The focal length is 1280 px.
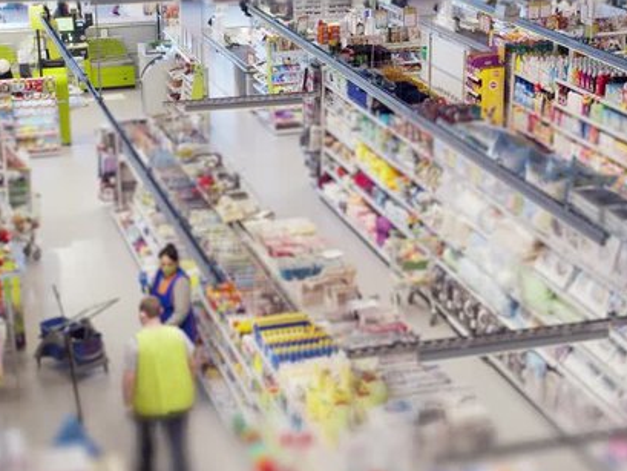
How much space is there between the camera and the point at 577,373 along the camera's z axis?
9.79 meters

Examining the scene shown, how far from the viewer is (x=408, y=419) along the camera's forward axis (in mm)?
6055

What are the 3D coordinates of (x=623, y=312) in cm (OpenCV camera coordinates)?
(228, 56, 940)

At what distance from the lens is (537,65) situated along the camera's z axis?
15791mm

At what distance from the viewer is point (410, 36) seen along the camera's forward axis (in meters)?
17.6

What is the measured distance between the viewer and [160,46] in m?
20.6

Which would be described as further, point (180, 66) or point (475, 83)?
point (180, 66)

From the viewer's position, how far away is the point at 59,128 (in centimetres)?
1788

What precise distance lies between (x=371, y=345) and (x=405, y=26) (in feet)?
32.7

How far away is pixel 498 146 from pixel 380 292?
2077 millimetres

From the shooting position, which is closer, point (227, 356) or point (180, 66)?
point (227, 356)

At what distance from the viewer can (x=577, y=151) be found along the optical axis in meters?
14.6

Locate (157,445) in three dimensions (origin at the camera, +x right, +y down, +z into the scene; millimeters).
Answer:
(-960, 1290, 7825)

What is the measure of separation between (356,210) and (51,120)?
17.7 ft

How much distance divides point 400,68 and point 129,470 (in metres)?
11.0

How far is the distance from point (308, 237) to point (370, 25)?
7.97m

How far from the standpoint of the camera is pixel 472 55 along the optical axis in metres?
16.8

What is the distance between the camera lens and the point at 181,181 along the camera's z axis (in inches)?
472

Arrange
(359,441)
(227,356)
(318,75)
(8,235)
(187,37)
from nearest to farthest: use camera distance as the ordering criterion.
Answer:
1. (359,441)
2. (227,356)
3. (8,235)
4. (318,75)
5. (187,37)

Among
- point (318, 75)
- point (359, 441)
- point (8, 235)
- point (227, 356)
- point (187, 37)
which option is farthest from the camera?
point (187, 37)

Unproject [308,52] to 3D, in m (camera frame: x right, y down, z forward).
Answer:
(-0.06, -2.22, 15.53)

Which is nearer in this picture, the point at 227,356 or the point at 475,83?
the point at 227,356

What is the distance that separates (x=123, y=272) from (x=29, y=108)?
529cm
